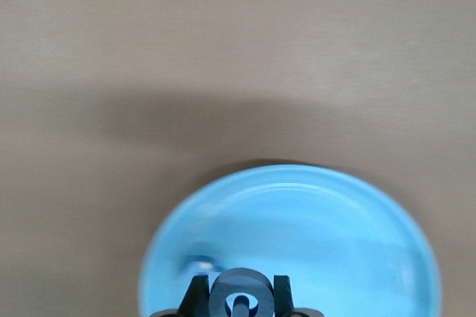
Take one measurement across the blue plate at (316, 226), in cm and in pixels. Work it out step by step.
Real size ≈ 18.1 cm
Opposite edges: (156, 233), (438, 270)
Apparent size = sqrt((438 - 156)^2 + (270 - 233)^2) = 284 px
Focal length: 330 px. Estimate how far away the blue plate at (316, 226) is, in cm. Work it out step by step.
Distance from the camera = focal length * real size / apparent size = 330 * 18.1 / 284 = 21.0 cm
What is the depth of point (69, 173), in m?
0.23
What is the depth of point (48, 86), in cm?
21.7
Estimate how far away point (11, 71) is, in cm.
21.6
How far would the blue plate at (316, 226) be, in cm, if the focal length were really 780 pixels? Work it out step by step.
Distance from the camera = focal length * real size / apparent size = 780 * 18.1 / 284 = 49.7 cm
